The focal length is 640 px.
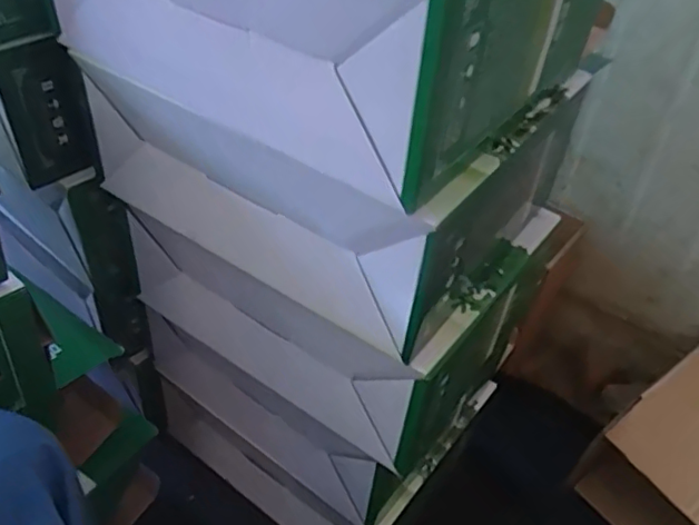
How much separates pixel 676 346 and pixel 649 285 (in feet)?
0.327

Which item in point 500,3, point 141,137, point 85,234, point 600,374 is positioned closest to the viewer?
point 500,3

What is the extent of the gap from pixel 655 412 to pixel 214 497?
56.0 centimetres

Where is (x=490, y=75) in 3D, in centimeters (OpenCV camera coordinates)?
(8.4, -11.2, 38.1)

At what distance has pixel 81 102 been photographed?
22.35 inches

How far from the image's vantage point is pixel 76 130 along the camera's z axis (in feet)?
1.941

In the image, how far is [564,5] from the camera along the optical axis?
1.404 ft

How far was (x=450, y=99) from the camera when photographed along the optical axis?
1.150ft

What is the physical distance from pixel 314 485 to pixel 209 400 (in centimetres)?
15.8

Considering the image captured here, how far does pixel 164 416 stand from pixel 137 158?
0.441 m

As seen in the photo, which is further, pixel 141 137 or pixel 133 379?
pixel 133 379

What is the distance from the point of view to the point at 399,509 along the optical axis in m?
0.690

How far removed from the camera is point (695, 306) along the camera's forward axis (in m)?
0.890

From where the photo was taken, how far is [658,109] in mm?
807

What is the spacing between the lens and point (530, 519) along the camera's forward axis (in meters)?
0.751

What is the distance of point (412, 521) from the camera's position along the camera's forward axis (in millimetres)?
785

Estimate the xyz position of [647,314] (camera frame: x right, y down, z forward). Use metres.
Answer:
(0.431, 0.075, 0.928)

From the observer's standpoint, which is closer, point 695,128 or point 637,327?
point 695,128

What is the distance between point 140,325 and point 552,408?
22.70 inches

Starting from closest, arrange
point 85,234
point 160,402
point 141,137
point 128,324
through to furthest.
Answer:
point 141,137 → point 85,234 → point 128,324 → point 160,402

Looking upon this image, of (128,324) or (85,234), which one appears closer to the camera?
(85,234)

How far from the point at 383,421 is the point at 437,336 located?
4.07 inches

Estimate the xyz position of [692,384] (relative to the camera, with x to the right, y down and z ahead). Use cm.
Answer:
(42.5, 15.1, 79.3)
